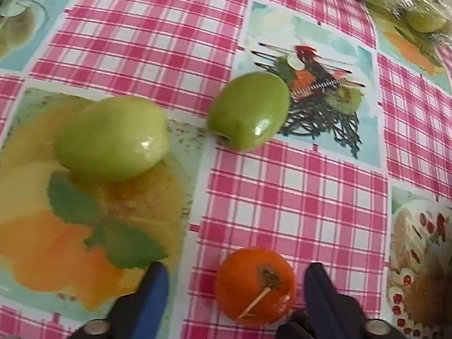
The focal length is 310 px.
[request] Moving the orange located at (x=250, y=274) toward the green fruit located at (x=117, y=138): is that a move to the left or to the right in this view?
A: left B: right
[reply] A: left
[request] To get to the green fruit located at (x=117, y=138), does the orange located at (x=250, y=274) need to travel up or down in the frame?
A: down B: up
[reply] B: up
[request] Does the orange located at (x=250, y=274) have a width larger than 7 centimeters?
A: Yes B: No
[reply] B: No
